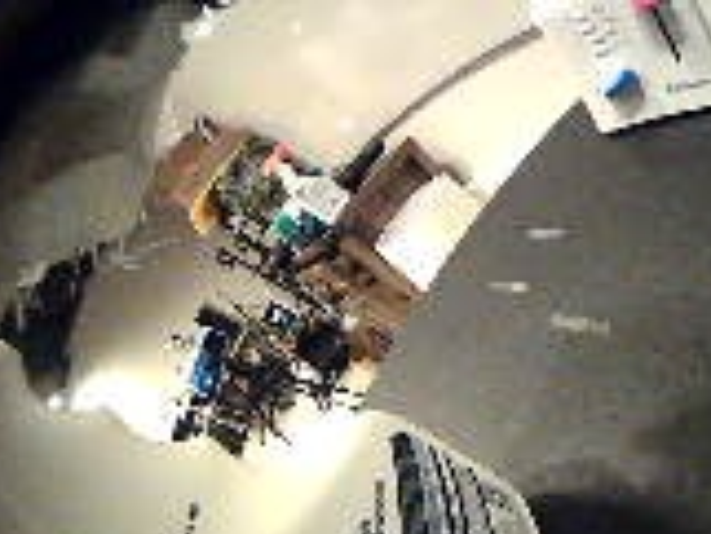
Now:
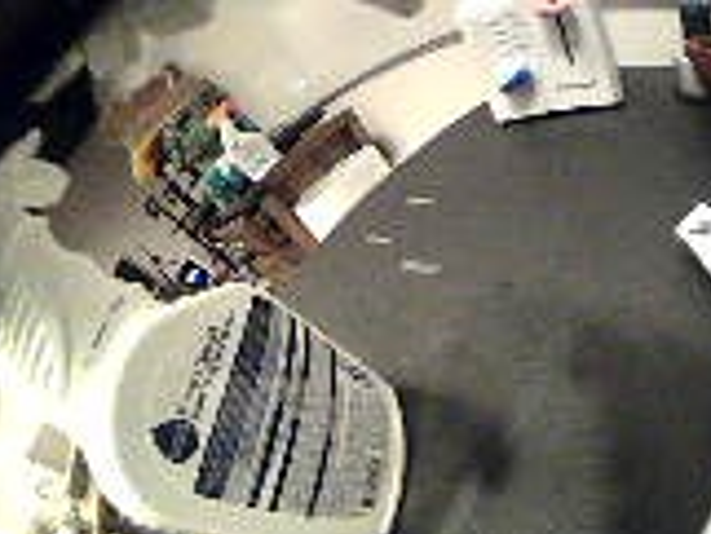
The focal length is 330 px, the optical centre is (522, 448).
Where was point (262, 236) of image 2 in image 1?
[347, 277]
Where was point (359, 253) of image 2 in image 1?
[487, 301]
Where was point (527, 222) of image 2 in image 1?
out of view
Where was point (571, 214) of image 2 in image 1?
out of view
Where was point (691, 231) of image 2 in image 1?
out of view
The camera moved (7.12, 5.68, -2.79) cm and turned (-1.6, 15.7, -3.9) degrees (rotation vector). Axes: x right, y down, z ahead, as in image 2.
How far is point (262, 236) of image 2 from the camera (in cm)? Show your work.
In image 1: (347, 277)
Lens distortion: too large to triangulate
Depth by eye ≈ 72.7 cm
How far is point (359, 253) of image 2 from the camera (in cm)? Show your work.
In image 1: (487, 301)
Lens distortion: too large to triangulate
Depth by eye ≈ 29.0 cm
